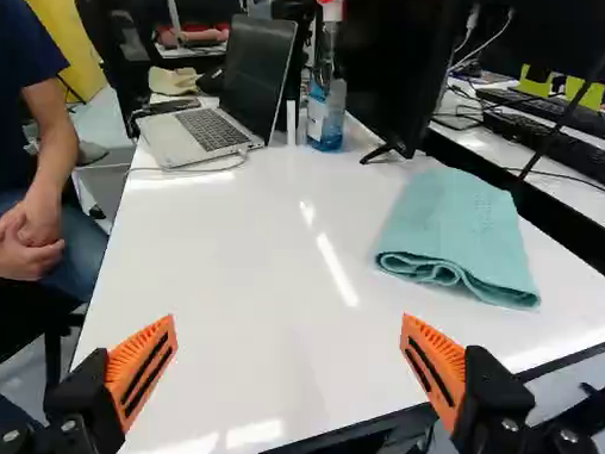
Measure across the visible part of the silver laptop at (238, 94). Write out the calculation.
Actual span ≈ 34.3 cm
Endpoints: (170, 167), (296, 32)
Span in the image = √((296 - 170)² + (167 - 32)²) = 185 px
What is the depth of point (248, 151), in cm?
60.7
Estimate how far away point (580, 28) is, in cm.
47.8
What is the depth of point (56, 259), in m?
0.616
